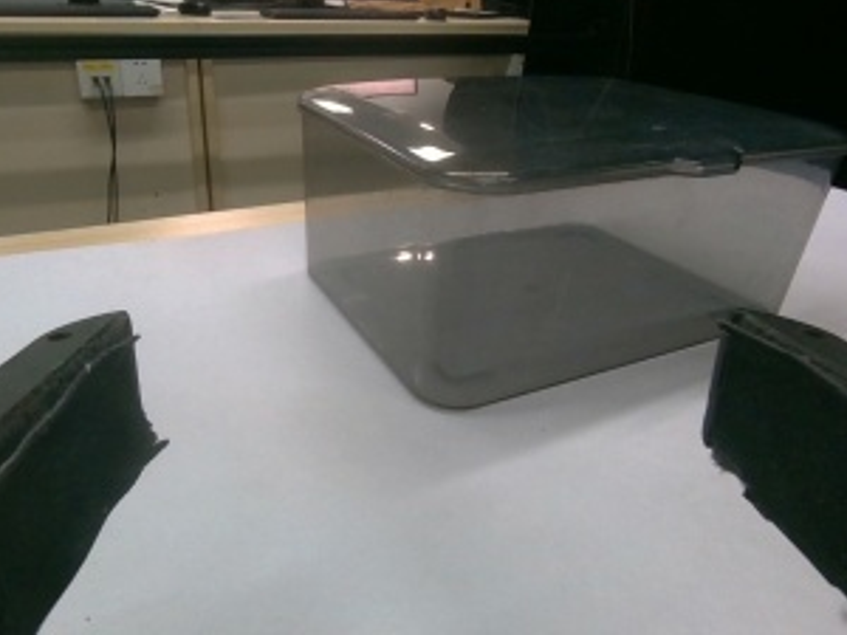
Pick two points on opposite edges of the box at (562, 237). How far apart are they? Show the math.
True span ≈ 25.3 cm
Edge pixels: (309, 249), (811, 227)
Span in the image = sqrt((811 - 309)^2 + (249 - 227)^2) = 502 px
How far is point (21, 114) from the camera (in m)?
1.26
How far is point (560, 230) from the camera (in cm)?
22.8
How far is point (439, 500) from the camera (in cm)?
21.0
